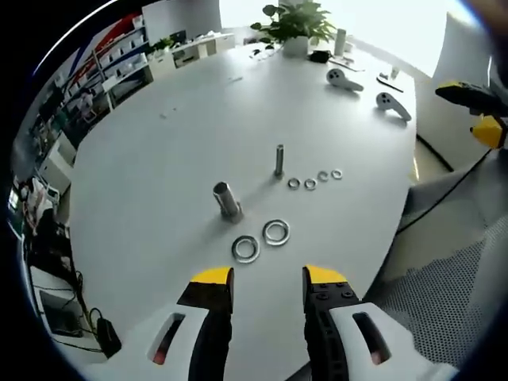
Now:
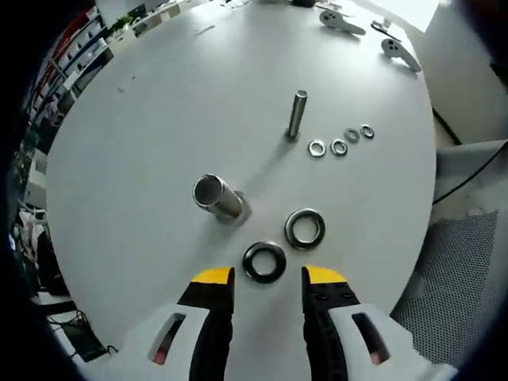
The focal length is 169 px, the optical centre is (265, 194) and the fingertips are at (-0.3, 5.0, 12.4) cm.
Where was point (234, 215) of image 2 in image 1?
[231, 215]
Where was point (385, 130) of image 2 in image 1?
[355, 173]
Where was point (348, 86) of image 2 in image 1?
[338, 136]
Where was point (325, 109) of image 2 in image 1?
[310, 155]
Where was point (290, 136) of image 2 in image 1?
[276, 173]
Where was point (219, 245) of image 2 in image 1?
[215, 238]
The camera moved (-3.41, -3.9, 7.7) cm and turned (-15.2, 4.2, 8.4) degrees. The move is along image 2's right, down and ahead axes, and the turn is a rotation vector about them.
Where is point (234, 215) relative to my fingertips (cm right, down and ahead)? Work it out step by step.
Same point in image 1: (231, 215)
Lens distortion: small
Without the rotation = (231, 215) rotated by (15.2, -4.2, -8.4) degrees = (218, 176)
Shift in y = 176 - 215 = -39 px
Pixels from centre = 176 - 194 = -18 px
Depth = (focal length * move down - pixels from centre * move ahead) / shift = (169 * (-3.9) - (-18) * 7.7) / (-39) = (-659.1 - (-138.6)) / (-39) = -520.5 / (-39) = 13.3 cm
Right of the camera = (x - centre x) * depth / focal length = (234 - 265) * 13.3 / 169 = -2.4 cm
Down from the camera = (y - centre y) * depth / focal length = (215 - 194) * 13.3 / 169 = 1.7 cm
Offset = (right, down, depth) - fingertips = (-2.4, 1.7, 13.3) - (-0.3, 5.0, 12.4) = (-2.1, -3.3, 0.9) cm
Would closing now pinch that exact spot? no
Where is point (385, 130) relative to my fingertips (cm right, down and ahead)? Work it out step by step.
Same point in image 1: (355, 173)
Lens distortion: too large to triangulate
Depth by eye ~ 16.8 cm
Right of the camera ~ 15.7 cm
Down from the camera ~ -8.3 cm
Offset = (right, down, depth) - fingertips = (15.7, -8.3, 16.8) - (-0.3, 5.0, 12.4) = (16.0, -13.3, 4.4) cm
Would closing now pinch that exact spot? no
